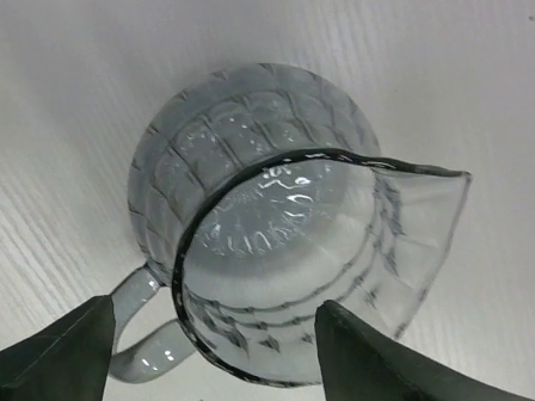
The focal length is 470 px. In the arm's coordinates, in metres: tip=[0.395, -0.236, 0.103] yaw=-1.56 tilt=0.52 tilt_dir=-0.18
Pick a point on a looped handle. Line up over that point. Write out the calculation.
Looped handle: pixel (164, 347)
Going straight down, the gripper lands at: (212, 312)
Gap right in the picture ≈ -0.016 m
Gap up in the picture ≈ -0.011 m
Picture right, in the arm's axes = (cos(yaw), sin(yaw)) = (cos(-1.56), sin(-1.56)) = (0.011, -1.000)
Picture up, in the arm's axes = (-sin(yaw), cos(yaw)) = (1.000, 0.011)
Move = gap right · picture right + gap up · picture up = -0.016 · (0.011, -1.000) + (-0.011) · (1.000, 0.011) = (-0.011, 0.016) m
New position = tip + move = (0.395, -0.236) + (-0.011, 0.016) = (0.384, -0.220) m
Distance to move = √((-0.011)² + 0.016²) = 0.019 m
Lined up before the move (within 0.02 m)? 0.019 < 0.02, so yes
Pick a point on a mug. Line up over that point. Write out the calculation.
Mug: pixel (270, 210)
Going straight down, the gripper lands at: (212, 312)
Gap right in the picture ≈ 0.035 m
Gap up in the picture ≈ 0.011 m
Picture right, in the arm's axes = (cos(yaw), sin(yaw)) = (cos(-1.56), sin(-1.56)) = (0.011, -1.000)
Picture up, in the arm's axes = (-sin(yaw), cos(yaw)) = (1.000, 0.011)
Move = gap right · picture right + gap up · picture up = 0.035 · (0.011, -1.000) + 0.011 · (1.000, 0.011) = (0.011, -0.035) m
New position = tip + move = (0.395, -0.236) + (0.011, -0.035) = (0.406, -0.271) m
Distance to move = √(0.011² + (-0.035)²) = 0.037 m
Lined up before the move (within 0.02 m)? 0.037 ≥ 0.02, so no
